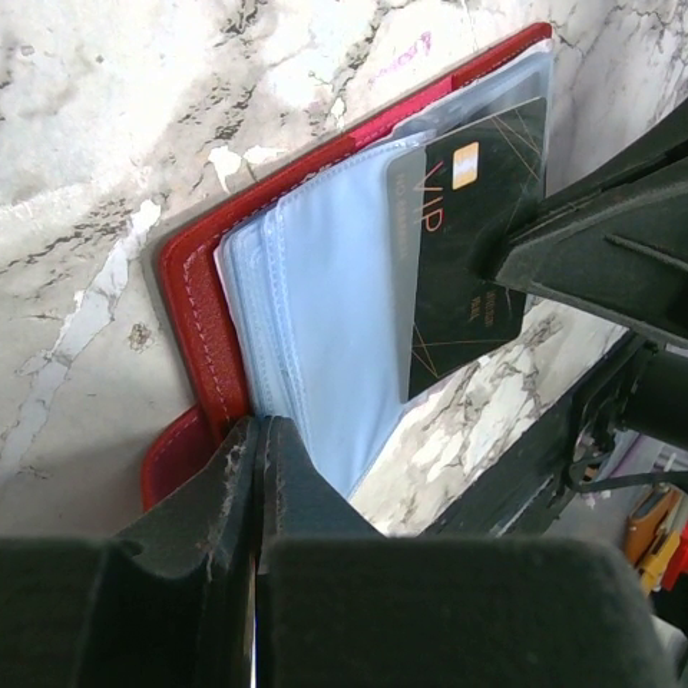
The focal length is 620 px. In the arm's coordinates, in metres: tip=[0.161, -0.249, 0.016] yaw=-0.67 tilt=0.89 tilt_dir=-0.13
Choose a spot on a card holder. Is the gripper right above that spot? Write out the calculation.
Card holder: at (189, 283)
Where the gripper would land: (243, 417)
Error right in the picture ≈ -0.016 m
Error up in the picture ≈ 0.041 m
Picture right, in the arm's axes = (cos(yaw), sin(yaw)) = (cos(-0.67), sin(-0.67)) = (0.784, -0.621)
Picture up, in the arm's axes = (-sin(yaw), cos(yaw)) = (0.621, 0.784)
Move = error right * picture right + error up * picture up = -0.016 * (0.784, -0.621) + 0.041 * (0.621, 0.784) = (0.013, 0.042) m
Goal = tip + move = (0.161, -0.249) + (0.013, 0.042) = (0.174, -0.207) m
Distance to move = sqrt(0.013^2 + 0.042^2) = 0.044 m
Lined up (within 0.02 m)? 0.044 >= 0.02, so no
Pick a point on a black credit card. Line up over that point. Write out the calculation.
Black credit card: at (465, 185)
Where the gripper would land: (243, 417)
Error right in the picture ≈ 0.071 m
Error up in the picture ≈ 0.049 m
Picture right, in the arm's axes = (cos(yaw), sin(yaw)) = (cos(-0.67), sin(-0.67)) = (0.784, -0.621)
Picture up, in the arm's axes = (-sin(yaw), cos(yaw)) = (0.621, 0.784)
Move = error right * picture right + error up * picture up = 0.071 * (0.784, -0.621) + 0.049 * (0.621, 0.784) = (0.086, -0.006) m
Goal = tip + move = (0.161, -0.249) + (0.086, -0.006) = (0.247, -0.255) m
Distance to move = sqrt(0.086^2 + (-0.006)^2) = 0.086 m
Already lined up (within 0.02 m)? 0.086 >= 0.02, so no
